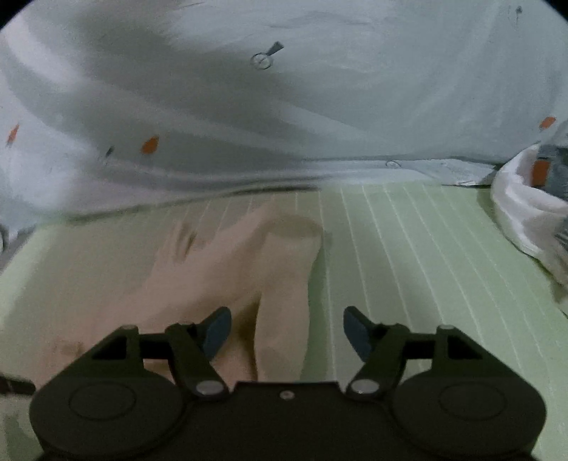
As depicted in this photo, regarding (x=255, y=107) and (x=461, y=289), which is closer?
(x=461, y=289)

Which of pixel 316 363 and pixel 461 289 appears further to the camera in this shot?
pixel 461 289

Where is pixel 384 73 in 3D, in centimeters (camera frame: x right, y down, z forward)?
(14.2, -26.0, 32.0)

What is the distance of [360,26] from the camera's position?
0.872 feet

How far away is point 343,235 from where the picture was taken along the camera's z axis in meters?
0.332

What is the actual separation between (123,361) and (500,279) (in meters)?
0.345

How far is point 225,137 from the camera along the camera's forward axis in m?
0.408

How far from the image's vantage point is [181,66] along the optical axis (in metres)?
0.308

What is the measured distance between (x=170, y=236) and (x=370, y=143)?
1.161 feet

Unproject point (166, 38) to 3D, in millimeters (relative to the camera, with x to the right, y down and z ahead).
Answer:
(-179, -304, 266)

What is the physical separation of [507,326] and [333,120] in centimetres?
37.3

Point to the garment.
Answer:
(249, 277)

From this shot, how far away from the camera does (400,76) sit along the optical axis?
1.052 feet

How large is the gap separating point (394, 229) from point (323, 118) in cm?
20.6

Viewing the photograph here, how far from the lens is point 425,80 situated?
32.1 cm

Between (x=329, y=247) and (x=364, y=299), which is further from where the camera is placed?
(x=329, y=247)

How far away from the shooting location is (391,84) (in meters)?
0.333

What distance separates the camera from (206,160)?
1.430 feet
